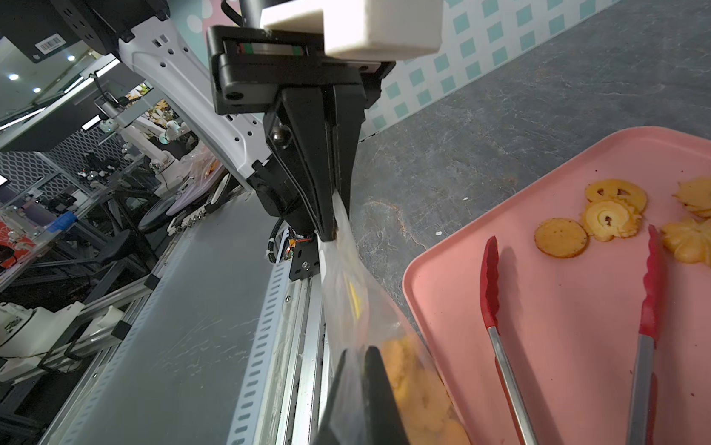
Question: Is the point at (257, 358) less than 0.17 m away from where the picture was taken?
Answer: Nope.

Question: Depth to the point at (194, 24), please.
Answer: Somewhere near 0.583 m.

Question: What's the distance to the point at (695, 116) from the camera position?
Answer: Its depth is about 0.279 m.

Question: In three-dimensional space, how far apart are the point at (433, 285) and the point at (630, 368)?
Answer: About 0.159 m, straight-line.

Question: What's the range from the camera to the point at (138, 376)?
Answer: 0.491 m from the camera.

